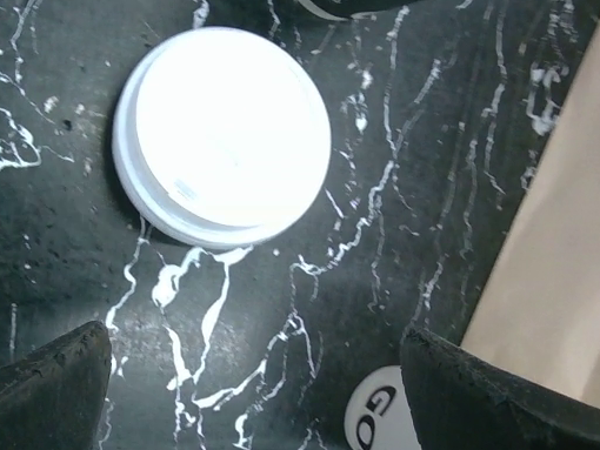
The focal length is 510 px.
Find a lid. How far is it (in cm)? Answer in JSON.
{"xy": [232, 113], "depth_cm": 20.3}
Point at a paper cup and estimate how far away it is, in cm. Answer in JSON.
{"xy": [380, 435], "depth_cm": 26.0}
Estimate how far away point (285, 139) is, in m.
0.214
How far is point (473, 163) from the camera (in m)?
0.301
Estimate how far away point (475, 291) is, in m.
0.320
